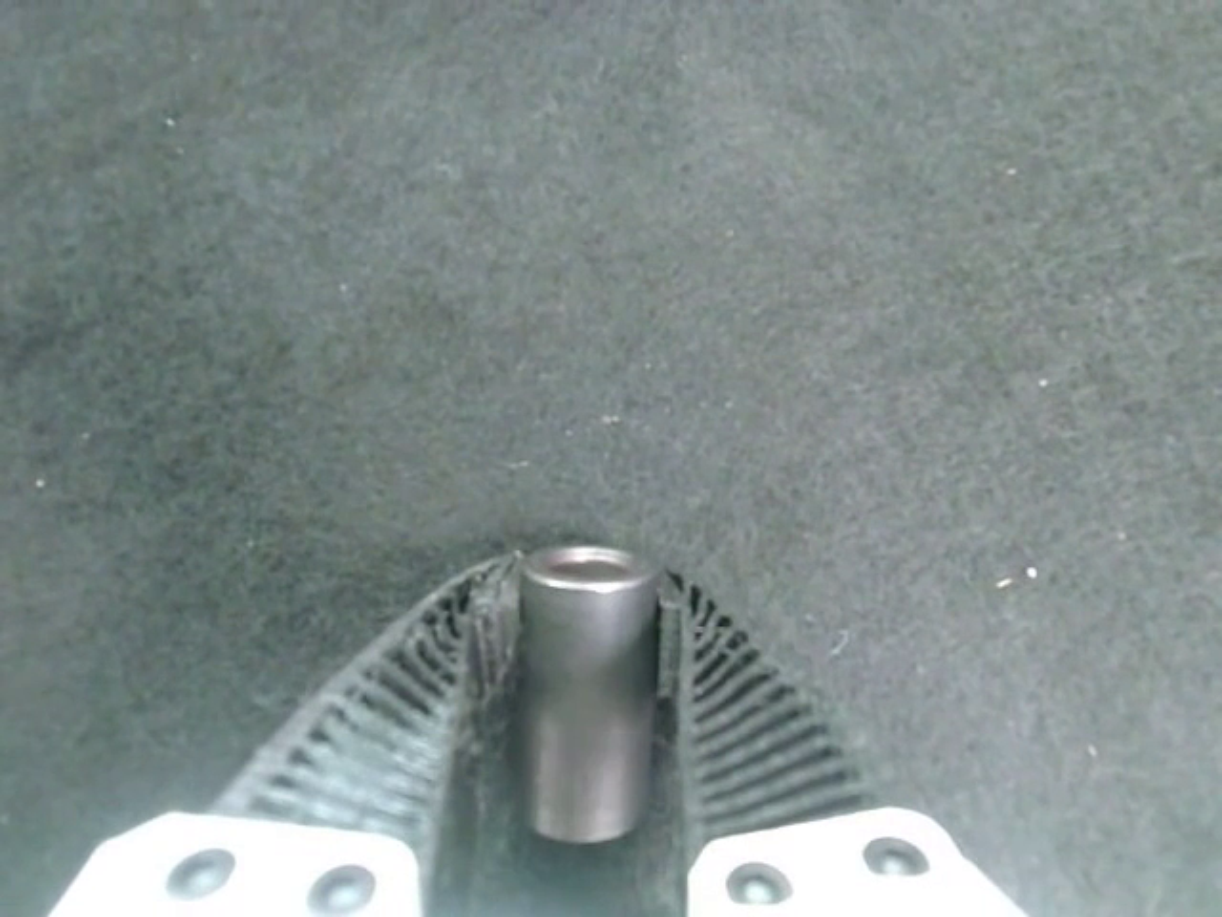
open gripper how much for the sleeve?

0.7 inches.

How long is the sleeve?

1.5 inches.

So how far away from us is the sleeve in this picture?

4.3 inches.

